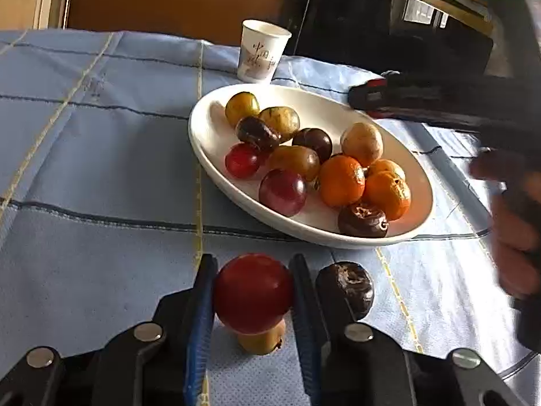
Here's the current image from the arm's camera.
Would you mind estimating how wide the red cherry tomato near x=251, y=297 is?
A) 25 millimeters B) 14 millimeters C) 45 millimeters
A) 25 millimeters

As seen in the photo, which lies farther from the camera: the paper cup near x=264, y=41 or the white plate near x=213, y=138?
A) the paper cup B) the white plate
A) the paper cup

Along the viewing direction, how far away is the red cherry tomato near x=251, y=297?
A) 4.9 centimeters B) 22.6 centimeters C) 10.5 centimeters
C) 10.5 centimeters

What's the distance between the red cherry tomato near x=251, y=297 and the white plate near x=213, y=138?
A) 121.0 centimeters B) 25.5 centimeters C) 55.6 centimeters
B) 25.5 centimeters

